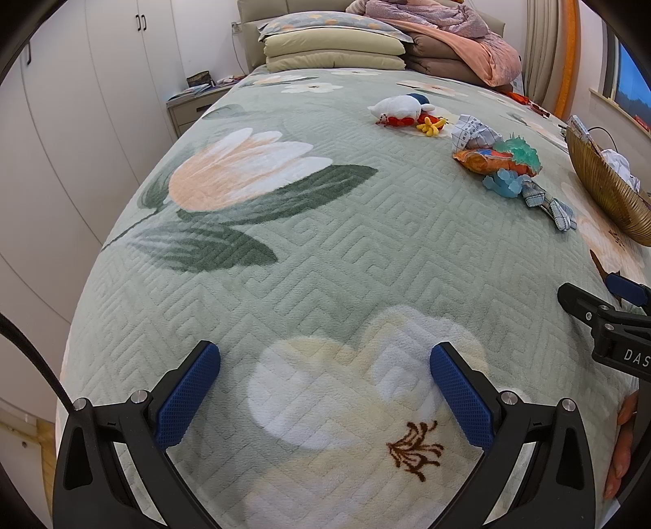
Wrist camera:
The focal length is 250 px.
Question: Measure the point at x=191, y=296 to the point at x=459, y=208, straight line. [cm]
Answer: Around 18.9cm.

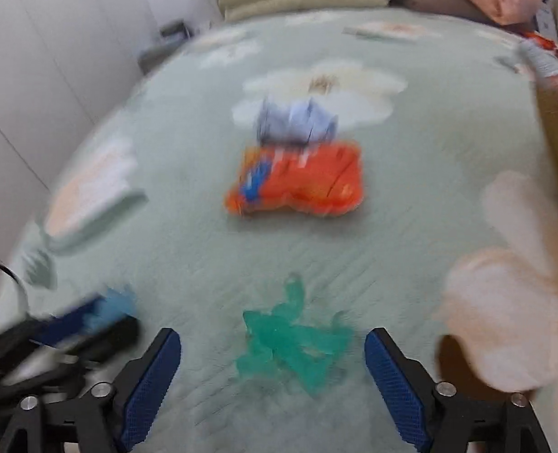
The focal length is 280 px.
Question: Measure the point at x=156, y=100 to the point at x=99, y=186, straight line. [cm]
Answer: Around 19.4cm.

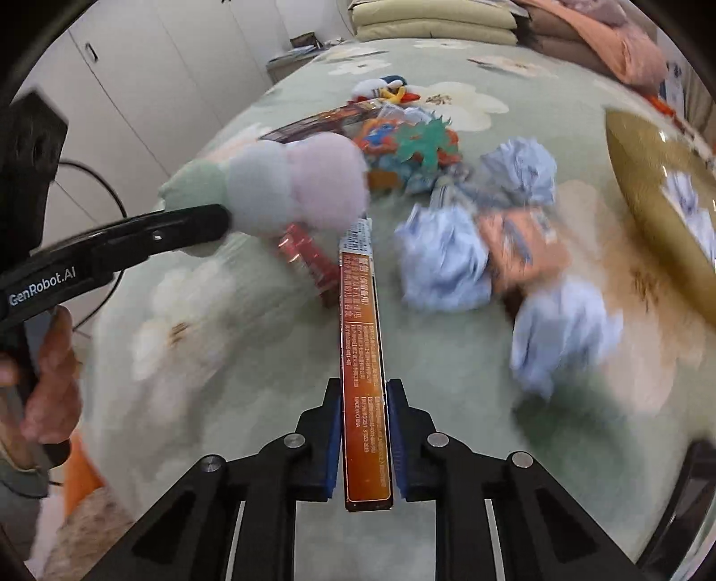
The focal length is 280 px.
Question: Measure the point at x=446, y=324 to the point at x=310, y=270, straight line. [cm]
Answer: Around 8.1cm.

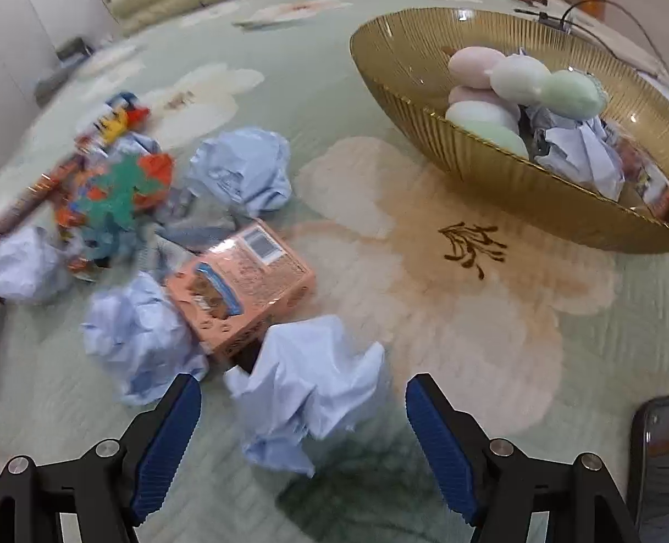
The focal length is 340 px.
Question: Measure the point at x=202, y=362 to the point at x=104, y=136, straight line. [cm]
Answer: Around 24.6cm.

